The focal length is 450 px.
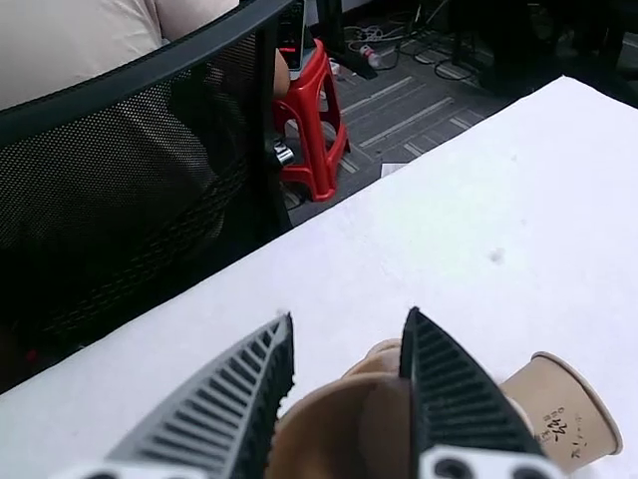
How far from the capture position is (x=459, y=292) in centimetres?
36.2

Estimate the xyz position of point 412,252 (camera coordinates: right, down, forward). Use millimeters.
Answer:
(88, 16, 388)

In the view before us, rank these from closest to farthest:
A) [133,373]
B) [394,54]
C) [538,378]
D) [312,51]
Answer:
[538,378] < [133,373] < [312,51] < [394,54]

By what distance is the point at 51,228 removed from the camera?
47.3 cm

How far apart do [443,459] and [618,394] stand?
30.4 cm

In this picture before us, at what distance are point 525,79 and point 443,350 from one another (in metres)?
1.619

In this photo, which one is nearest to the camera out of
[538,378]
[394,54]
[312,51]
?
[538,378]

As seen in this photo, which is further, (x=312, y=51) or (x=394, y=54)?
(x=394, y=54)

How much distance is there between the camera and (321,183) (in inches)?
51.91

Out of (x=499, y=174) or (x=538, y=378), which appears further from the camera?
(x=499, y=174)

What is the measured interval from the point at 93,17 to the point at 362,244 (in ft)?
1.162

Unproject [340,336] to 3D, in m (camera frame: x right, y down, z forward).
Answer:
(0.024, 0.080, 0.352)

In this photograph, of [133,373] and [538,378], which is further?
[133,373]

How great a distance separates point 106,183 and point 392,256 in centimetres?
30.1

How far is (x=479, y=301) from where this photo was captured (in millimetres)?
356

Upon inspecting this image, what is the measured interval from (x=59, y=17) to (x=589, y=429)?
540 millimetres

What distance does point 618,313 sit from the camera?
339 mm

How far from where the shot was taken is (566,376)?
0.252 m

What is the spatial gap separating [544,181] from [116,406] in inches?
16.17

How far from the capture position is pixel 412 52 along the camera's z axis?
173.9 centimetres

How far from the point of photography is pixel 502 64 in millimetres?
1541

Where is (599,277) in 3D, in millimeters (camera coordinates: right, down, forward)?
(227, 34, 357)

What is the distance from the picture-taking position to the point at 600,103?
1.525 ft
